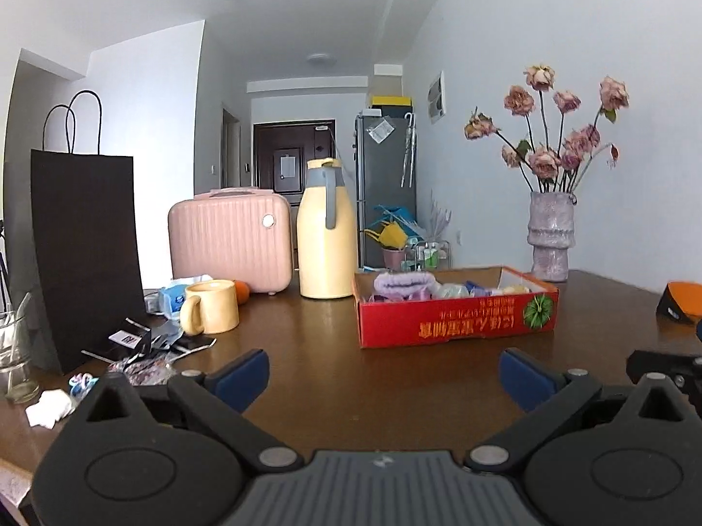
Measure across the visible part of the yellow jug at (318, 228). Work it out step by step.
Actual size ≈ 13.5 cm
Opposite edges: (297, 229), (356, 227)
Size in the image = √((356 − 297)² + (229 − 227)²) = 59 px
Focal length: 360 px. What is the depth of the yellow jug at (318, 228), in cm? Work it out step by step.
Depth = focal length × actual size / size in the image = 360 × 13.5 / 59 = 82.4 cm
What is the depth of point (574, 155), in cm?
76.4
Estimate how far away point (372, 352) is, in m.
0.507
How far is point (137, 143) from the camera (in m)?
2.516
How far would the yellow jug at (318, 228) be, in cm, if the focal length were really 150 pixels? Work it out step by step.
Depth = focal length × actual size / size in the image = 150 × 13.5 / 59 = 34.3 cm
